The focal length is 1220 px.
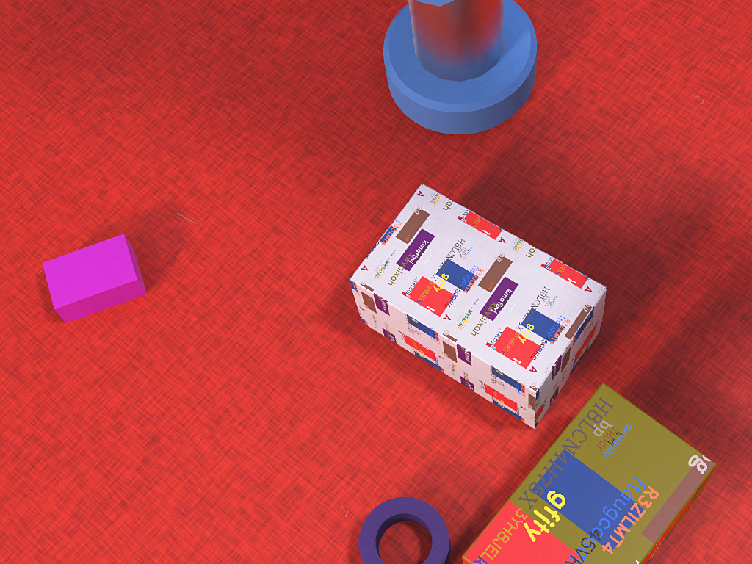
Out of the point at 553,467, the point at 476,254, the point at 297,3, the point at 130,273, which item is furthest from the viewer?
the point at 297,3

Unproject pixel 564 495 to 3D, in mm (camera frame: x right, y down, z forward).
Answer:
(99, 112, 641)

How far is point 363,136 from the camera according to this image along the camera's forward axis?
2.679 ft

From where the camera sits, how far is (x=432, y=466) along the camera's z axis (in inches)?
28.29

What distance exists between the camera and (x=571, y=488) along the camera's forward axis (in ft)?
2.10

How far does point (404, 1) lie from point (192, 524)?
1.279 ft

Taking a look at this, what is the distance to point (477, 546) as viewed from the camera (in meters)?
0.63

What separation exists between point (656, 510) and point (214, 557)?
0.26 m

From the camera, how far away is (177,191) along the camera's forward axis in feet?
2.67

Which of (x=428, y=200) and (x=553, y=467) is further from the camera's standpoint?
(x=428, y=200)

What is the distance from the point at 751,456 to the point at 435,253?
216 mm

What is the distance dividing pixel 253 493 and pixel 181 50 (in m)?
0.33

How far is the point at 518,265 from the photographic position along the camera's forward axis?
69.4 centimetres

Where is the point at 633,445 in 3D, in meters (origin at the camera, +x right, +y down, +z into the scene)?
(0.137, 0.087, 0.648)

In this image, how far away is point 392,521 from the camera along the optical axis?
700 mm

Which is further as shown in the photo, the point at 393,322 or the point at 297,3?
the point at 297,3

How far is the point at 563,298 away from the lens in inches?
26.88
